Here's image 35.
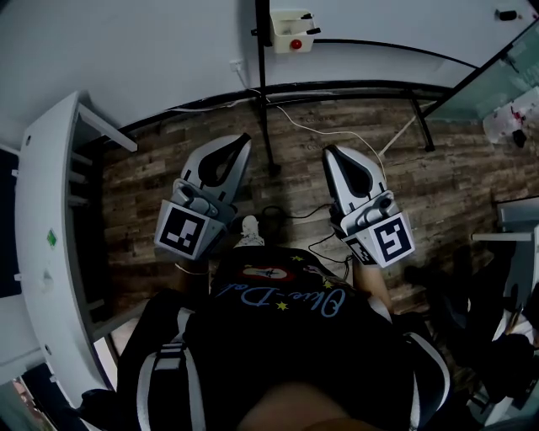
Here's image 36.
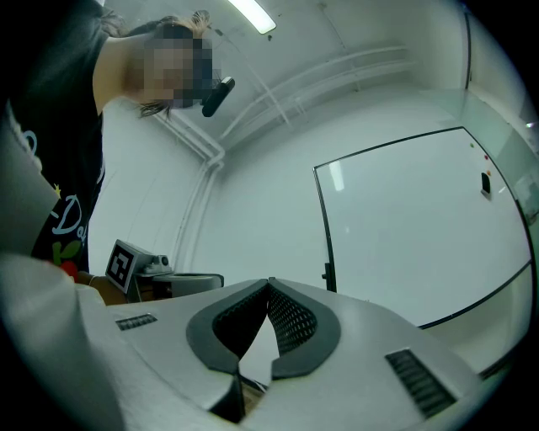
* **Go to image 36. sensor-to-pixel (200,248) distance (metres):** 1.44
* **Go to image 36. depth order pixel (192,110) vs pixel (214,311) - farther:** pixel (192,110)
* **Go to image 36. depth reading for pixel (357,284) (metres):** 0.36
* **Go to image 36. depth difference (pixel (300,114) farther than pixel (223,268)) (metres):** 0.38
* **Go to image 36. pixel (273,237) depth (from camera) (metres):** 1.06
